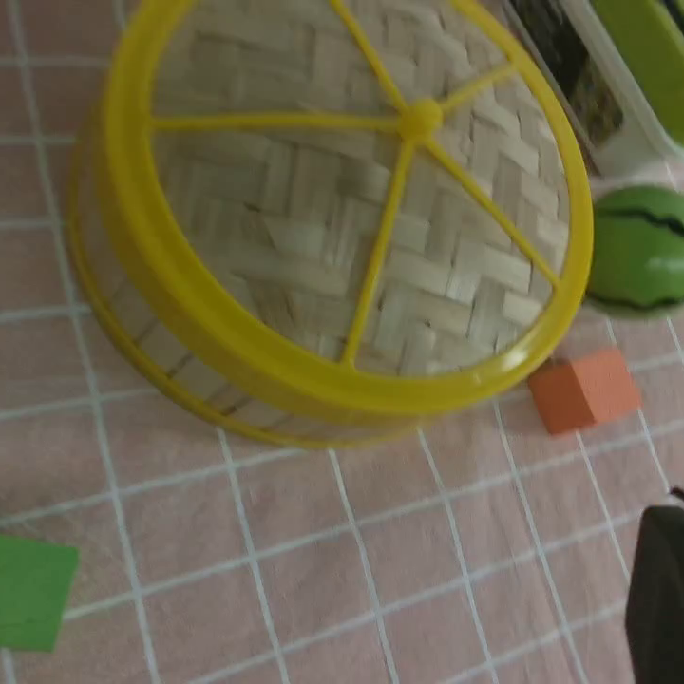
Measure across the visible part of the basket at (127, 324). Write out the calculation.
True size ≈ 22.5 cm
Edge pixels: (66, 224), (593, 224)
Size in pixels = 593 − 66 = 527 px
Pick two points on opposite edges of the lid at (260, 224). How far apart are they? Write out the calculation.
True size ≈ 22.4 cm
Edge pixels: (66, 224), (593, 224)
Size in pixels = 593 − 66 = 527 px
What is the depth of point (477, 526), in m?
0.405
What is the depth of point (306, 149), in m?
0.317
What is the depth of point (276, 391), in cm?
30.9
